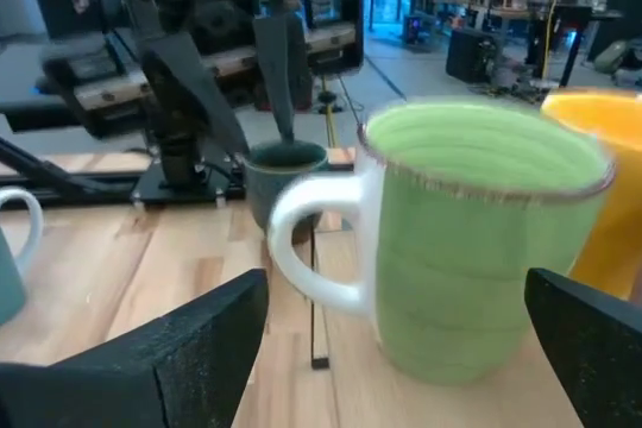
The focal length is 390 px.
Query: To push the dark mug at pixel (x=7, y=266) toward the gripper, which side of it should your hand go on, left or right, as seen from the camera?
Result: left
Query: After rotating the image 360 degrees, is the handle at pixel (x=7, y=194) on the left or right of the green mug at pixel (x=467, y=200)?
Result: left
Query: Suppose a bug flipped the camera feed horizontally. Would the handle then show up to the left or right of the green mug at pixel (x=467, y=200)?
Result: right
